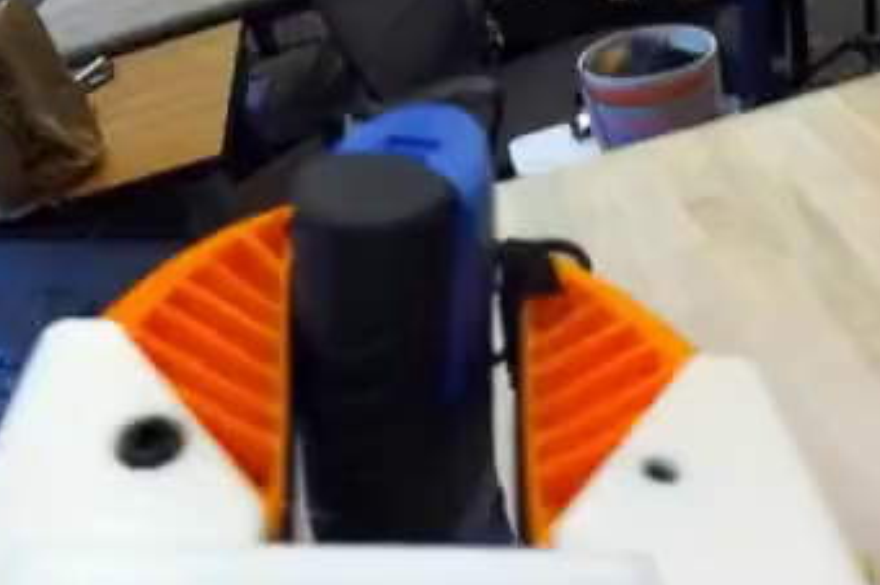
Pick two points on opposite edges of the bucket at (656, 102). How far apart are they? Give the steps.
Actual size ≈ 14.5 cm
Edges: (586, 97), (719, 63)
Size in the image = √((719 - 586)² + (97 - 63)²) = 137 px
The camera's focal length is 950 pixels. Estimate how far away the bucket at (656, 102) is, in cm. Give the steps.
Depth = focal length · actual size / size in the image = 950 · 14.5 / 137 = 100.5 cm
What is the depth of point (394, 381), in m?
0.159
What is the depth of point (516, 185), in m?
0.917
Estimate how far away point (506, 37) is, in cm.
266.4
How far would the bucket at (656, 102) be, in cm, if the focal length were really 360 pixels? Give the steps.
Depth = focal length · actual size / size in the image = 360 · 14.5 / 137 = 38.1 cm
